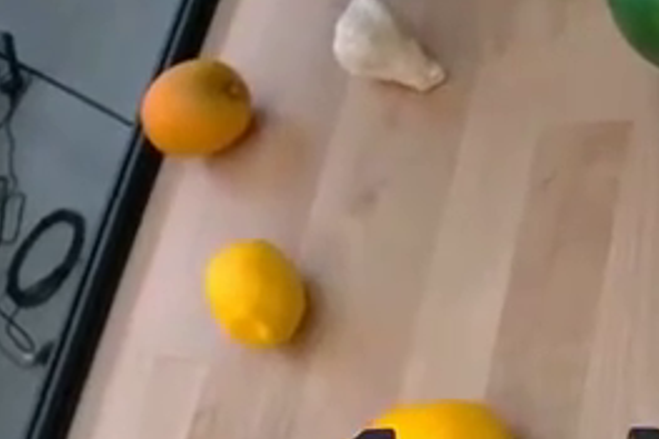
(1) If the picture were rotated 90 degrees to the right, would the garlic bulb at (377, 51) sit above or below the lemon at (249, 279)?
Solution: below
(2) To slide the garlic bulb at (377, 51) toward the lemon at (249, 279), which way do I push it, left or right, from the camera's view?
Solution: left
